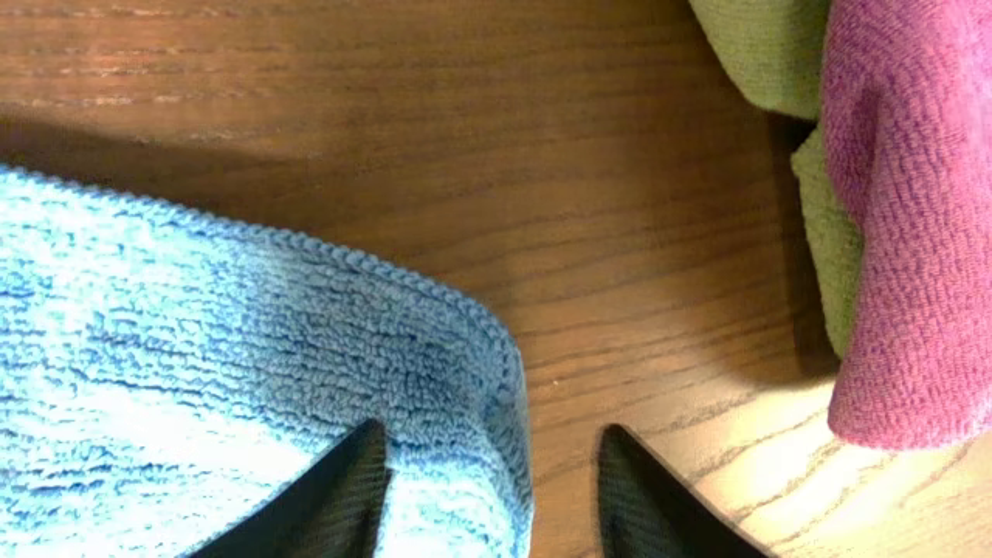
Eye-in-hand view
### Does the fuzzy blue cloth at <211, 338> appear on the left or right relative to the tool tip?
The fuzzy blue cloth at <211, 338>? left.

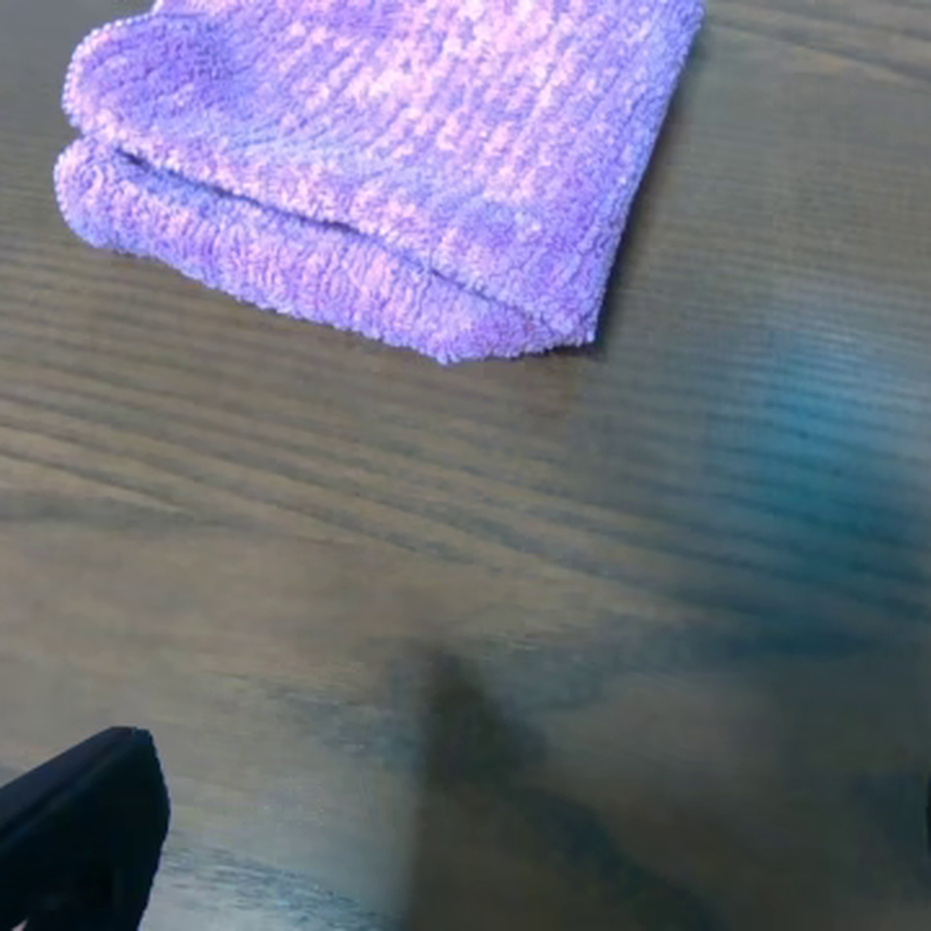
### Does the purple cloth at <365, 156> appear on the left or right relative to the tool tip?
The purple cloth at <365, 156>? left.

